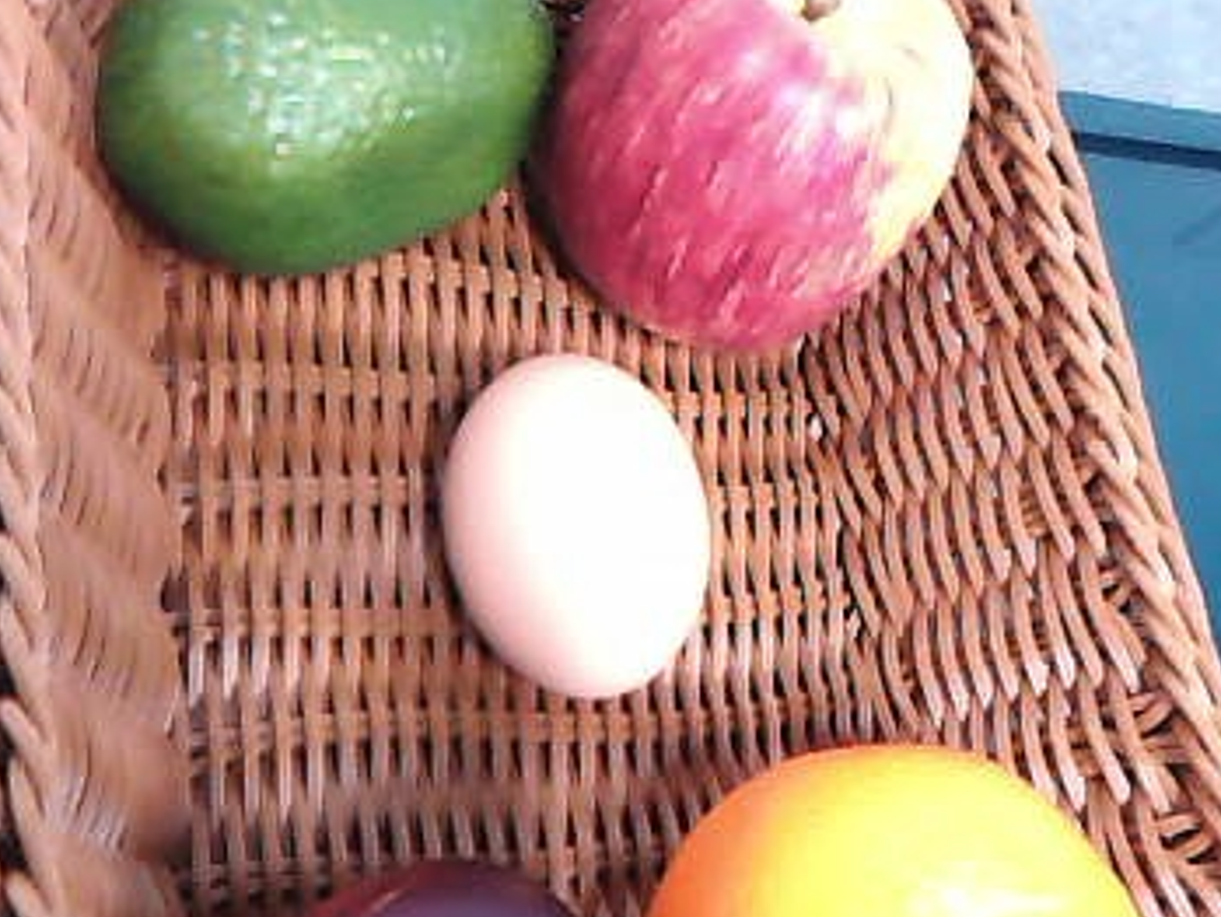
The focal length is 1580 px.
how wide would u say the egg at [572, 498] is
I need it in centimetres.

Roughly 4.4 cm

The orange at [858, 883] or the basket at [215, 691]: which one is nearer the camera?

The orange

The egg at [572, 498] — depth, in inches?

Roughly 10.0 in

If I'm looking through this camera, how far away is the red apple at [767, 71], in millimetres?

Roughly 256 mm

